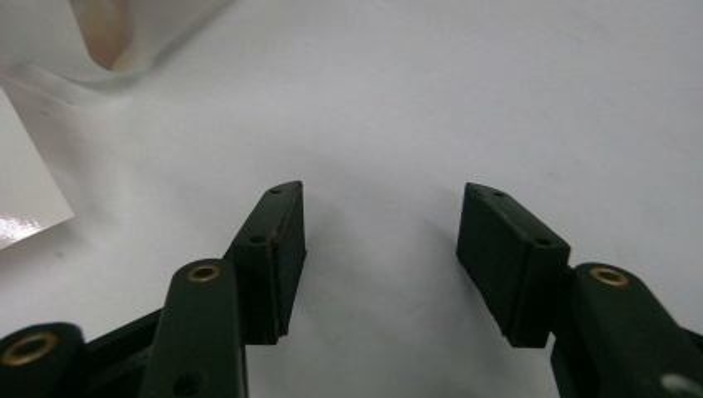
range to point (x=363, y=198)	123 millimetres
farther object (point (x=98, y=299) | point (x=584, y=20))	point (x=584, y=20)
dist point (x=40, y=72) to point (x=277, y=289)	157 millimetres
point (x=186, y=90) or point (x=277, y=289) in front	point (x=277, y=289)
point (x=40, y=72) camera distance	150 millimetres
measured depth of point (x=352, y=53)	157 millimetres
